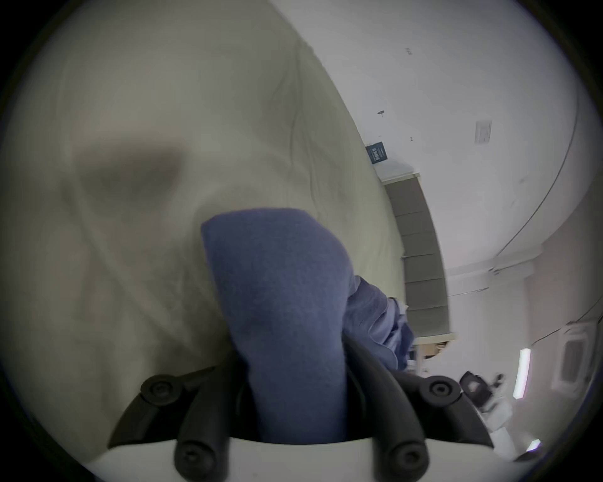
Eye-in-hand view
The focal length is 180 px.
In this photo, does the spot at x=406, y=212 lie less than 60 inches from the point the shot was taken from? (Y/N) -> Y
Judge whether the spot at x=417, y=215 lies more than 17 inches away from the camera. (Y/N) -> Y
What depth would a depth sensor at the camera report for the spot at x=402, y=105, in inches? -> 29.2 inches from the camera.
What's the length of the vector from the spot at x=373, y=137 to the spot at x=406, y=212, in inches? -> Roughly 22.0 inches in a straight line.
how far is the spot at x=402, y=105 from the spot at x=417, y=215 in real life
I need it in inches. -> ~28.4 inches
